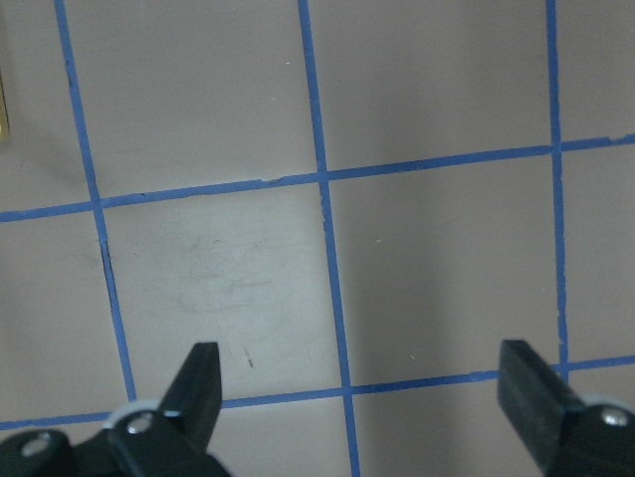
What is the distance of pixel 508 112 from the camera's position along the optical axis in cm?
46.1

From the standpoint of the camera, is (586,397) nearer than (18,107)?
No

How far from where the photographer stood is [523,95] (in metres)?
0.46

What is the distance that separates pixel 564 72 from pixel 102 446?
50.3 cm

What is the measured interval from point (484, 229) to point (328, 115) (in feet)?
0.65

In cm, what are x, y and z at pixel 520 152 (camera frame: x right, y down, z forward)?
(20.5, -8.7, 46.7)

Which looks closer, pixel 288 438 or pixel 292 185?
pixel 292 185

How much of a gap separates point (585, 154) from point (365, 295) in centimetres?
26.6

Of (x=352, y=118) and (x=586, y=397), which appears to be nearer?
(x=352, y=118)

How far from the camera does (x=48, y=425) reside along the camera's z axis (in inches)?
20.90

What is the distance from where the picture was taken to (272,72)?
0.46m

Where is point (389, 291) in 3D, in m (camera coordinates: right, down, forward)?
(0.077, 0.056, 0.495)

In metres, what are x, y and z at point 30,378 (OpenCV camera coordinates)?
(-0.320, 0.156, 0.522)

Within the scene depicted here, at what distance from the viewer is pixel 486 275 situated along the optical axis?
0.49 m

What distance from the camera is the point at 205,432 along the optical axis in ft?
0.42

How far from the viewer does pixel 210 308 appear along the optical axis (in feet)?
1.65

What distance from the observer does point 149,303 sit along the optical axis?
50.4 cm

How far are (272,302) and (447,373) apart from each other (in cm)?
20.7

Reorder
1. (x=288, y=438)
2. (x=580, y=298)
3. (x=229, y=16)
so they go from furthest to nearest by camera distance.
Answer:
(x=288, y=438) > (x=580, y=298) > (x=229, y=16)

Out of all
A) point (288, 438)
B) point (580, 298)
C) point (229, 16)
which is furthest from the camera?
point (288, 438)

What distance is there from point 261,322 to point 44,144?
0.945 ft

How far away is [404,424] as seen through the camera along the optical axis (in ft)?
1.70

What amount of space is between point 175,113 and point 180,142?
30 millimetres
